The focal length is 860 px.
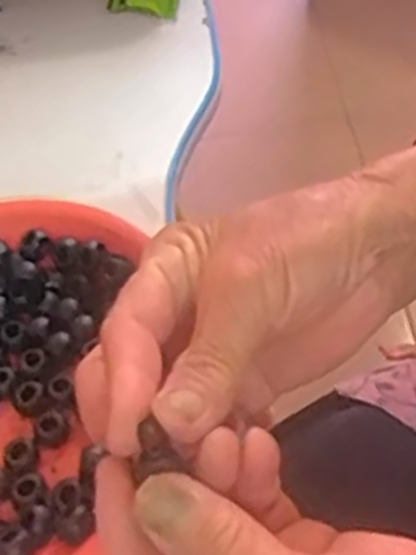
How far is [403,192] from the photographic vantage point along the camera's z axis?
331mm

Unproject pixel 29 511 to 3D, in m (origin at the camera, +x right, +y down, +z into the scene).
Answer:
(-0.073, 0.095, 0.381)

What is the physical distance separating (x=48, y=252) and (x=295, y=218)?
170 mm

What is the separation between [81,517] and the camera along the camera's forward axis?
37.1 centimetres

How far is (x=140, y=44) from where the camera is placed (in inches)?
21.57

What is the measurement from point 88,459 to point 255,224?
142 mm

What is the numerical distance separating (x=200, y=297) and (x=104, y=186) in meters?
0.203

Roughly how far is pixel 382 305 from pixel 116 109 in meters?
0.259

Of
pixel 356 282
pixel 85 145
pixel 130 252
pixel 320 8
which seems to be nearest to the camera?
pixel 356 282

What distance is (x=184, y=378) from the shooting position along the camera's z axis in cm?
29.1

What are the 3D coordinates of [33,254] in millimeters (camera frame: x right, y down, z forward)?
(-86, -12, 438)

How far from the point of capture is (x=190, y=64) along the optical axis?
1.755 feet

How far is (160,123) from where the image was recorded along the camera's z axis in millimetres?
513

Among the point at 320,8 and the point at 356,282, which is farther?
the point at 320,8

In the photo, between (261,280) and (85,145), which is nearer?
(261,280)

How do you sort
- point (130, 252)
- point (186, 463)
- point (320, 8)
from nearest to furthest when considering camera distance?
point (186, 463) → point (130, 252) → point (320, 8)

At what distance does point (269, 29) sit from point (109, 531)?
1336mm

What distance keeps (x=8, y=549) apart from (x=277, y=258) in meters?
0.170

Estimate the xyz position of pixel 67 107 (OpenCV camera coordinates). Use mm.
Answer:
(-88, -106, 534)

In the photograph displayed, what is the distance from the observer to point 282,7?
1.526m

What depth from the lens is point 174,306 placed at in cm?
31.1

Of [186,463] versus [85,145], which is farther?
[85,145]

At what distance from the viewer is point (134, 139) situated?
0.505 m
